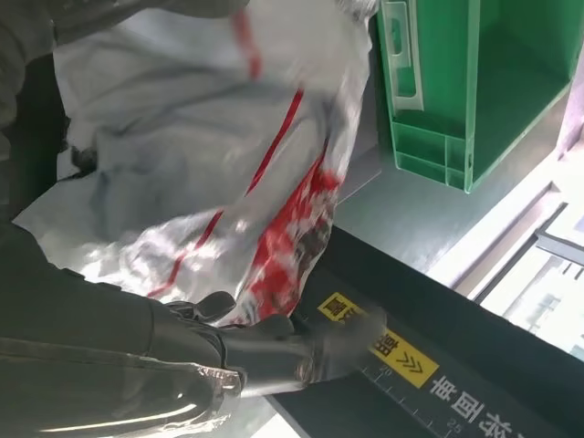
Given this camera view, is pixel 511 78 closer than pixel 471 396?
No

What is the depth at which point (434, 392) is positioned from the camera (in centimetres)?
24.2

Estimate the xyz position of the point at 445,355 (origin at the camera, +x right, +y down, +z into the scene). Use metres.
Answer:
(0.100, 0.089, 0.258)

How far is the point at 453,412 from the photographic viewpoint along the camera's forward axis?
231 mm

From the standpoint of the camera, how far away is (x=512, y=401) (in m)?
0.229

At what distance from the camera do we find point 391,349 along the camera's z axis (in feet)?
0.883

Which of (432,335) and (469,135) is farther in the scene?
(469,135)

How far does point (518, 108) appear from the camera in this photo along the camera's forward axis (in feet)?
1.825

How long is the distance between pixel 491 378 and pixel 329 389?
9.9 cm

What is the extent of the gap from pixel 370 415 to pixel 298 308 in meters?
0.096

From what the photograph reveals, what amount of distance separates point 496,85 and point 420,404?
50.0 centimetres

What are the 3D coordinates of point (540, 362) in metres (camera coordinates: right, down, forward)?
(0.152, 0.088, 0.243)

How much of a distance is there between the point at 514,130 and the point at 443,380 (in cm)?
42.2

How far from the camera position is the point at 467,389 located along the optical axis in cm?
23.9

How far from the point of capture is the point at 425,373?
252 mm

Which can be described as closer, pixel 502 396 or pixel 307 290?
pixel 502 396

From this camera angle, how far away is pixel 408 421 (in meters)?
0.233
